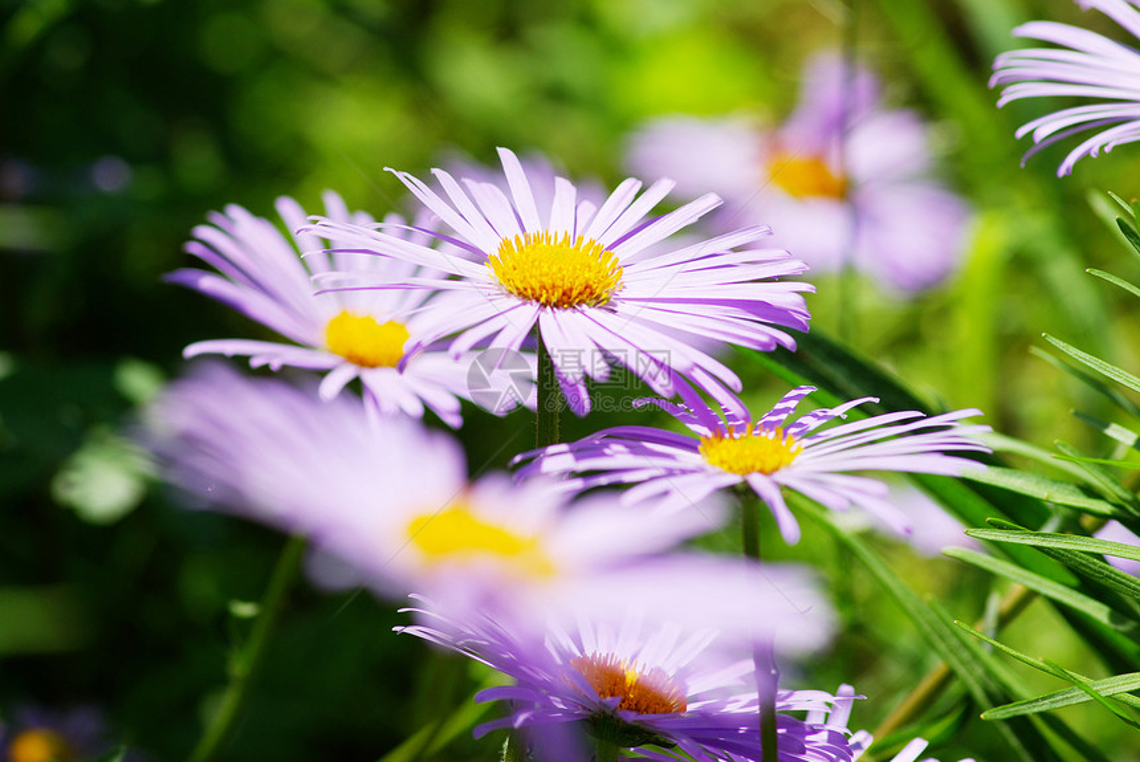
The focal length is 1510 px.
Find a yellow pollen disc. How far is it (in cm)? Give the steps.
Location: (476, 541)
Endpoints: (408, 525), (552, 562)
Span in the image = sqrt((552 - 408)^2 + (562 - 525)^2) = 149 px
True span ≈ 1.1 cm
Depth = focal length * true span / span in the image = 1510 * 1.1 / 149 = 11.1 cm
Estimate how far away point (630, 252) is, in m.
0.087
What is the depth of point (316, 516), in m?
0.092
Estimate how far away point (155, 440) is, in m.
0.127
